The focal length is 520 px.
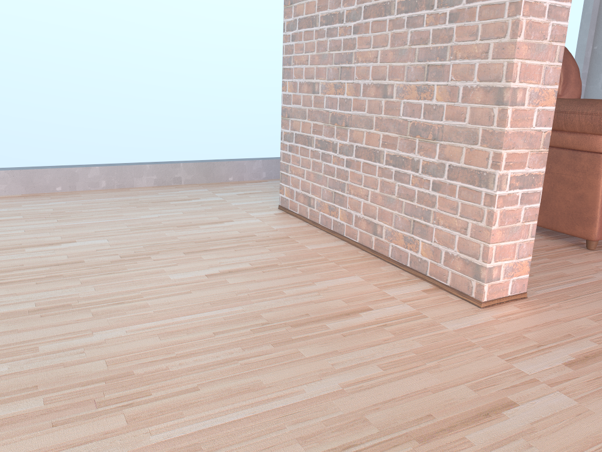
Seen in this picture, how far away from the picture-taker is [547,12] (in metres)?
1.43

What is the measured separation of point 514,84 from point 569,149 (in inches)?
37.0

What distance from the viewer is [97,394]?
3.60ft

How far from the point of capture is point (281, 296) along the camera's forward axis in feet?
5.37

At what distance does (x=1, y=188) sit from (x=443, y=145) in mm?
2414

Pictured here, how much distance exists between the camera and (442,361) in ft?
4.20

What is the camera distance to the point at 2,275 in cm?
173

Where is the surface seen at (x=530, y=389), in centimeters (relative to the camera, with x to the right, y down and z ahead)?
(51, 37, 117)

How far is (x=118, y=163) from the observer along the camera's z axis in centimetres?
319

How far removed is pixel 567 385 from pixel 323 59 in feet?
5.27

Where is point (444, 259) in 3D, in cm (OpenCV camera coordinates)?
(47, 11, 172)

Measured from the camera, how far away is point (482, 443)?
0.99 meters

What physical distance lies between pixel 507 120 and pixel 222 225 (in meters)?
1.39

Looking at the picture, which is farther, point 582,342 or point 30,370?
point 582,342

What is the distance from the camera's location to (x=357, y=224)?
215 cm

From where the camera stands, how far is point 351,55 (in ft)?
6.81

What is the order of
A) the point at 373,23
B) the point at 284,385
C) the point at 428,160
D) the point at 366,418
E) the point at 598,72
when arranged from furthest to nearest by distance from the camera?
the point at 598,72
the point at 373,23
the point at 428,160
the point at 284,385
the point at 366,418

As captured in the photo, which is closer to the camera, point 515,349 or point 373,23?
point 515,349

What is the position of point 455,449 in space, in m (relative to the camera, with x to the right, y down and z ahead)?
(0.29, 0.41, 0.97)

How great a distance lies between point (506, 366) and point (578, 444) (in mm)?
281

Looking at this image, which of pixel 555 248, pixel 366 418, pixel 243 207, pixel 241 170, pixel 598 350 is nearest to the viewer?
pixel 366 418

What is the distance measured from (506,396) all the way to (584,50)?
4.79 m

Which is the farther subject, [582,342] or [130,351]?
[582,342]
